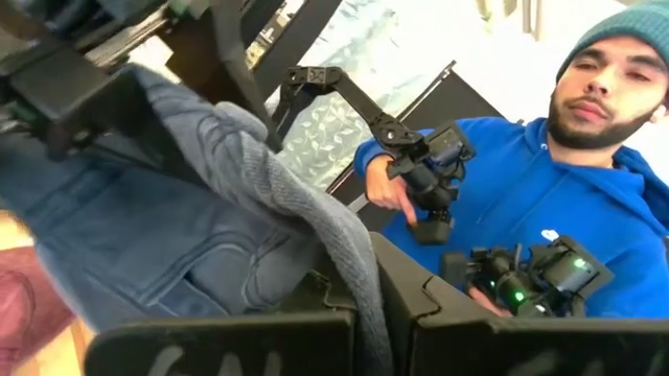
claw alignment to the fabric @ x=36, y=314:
Left 34.4 centimeters, down 20.1 centimeters.
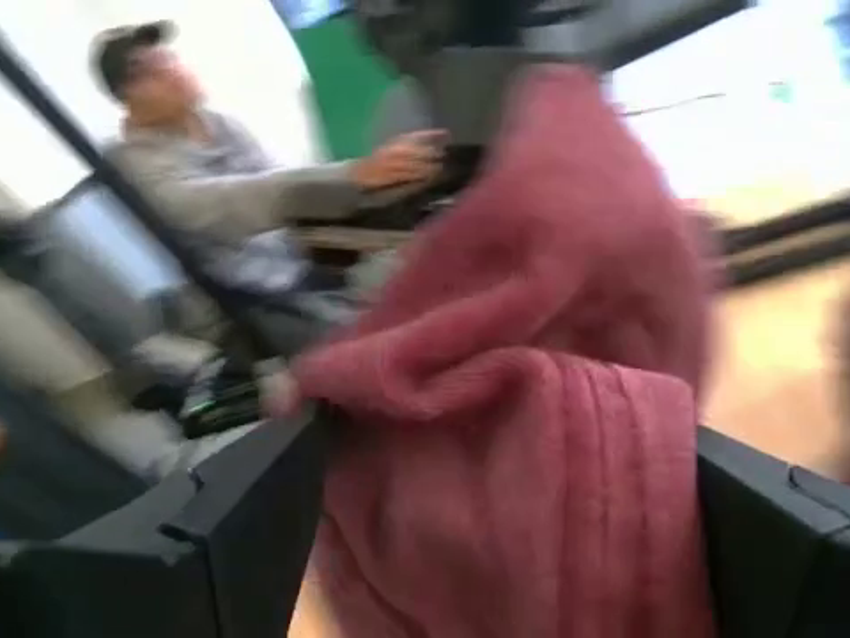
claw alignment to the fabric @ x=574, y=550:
Right 1.0 centimeters, down 0.2 centimeters.
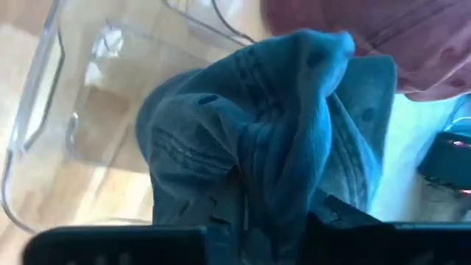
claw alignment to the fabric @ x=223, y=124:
Left 1.7 centimeters, up 2.4 centimeters.
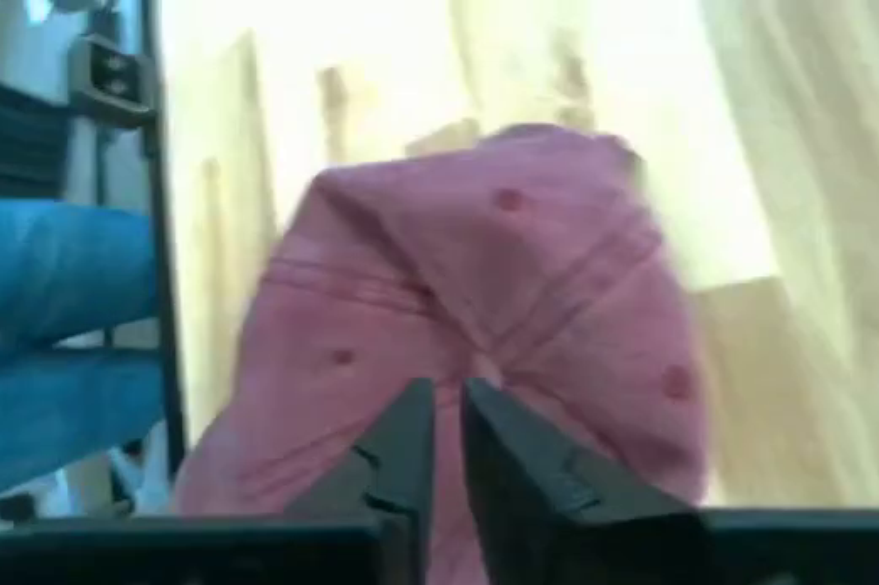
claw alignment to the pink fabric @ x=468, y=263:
Right 1.2 centimeters, up 0.4 centimeters.
